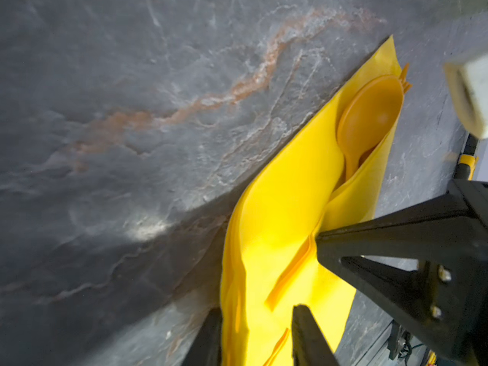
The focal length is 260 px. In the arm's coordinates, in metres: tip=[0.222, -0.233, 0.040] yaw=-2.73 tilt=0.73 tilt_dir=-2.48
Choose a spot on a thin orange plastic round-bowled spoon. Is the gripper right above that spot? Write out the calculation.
Thin orange plastic round-bowled spoon: pixel (372, 109)
Going straight down, the gripper lands at: (210, 284)
Error right in the image: about 0.100 m
Error up in the image: about 0.067 m
Image right, in the arm's axes = (cos(yaw), sin(yaw)) = (cos(-2.73), sin(-2.73)) = (-0.916, -0.400)
Image up, in the arm's axes = (-sin(yaw), cos(yaw)) = (0.400, -0.916)
Move = error right * image right + error up * image up = 0.100 * (-0.916, -0.400) + 0.067 * (0.400, -0.916) = (-0.065, -0.101) m
New position = tip + move = (0.222, -0.233) + (-0.065, -0.101) = (0.157, -0.334) m
Length of the move = sqrt((-0.065)^2 + (-0.101)^2) = 0.120 m
Lined up (within 0.02 m)? 0.120 >= 0.02, so no
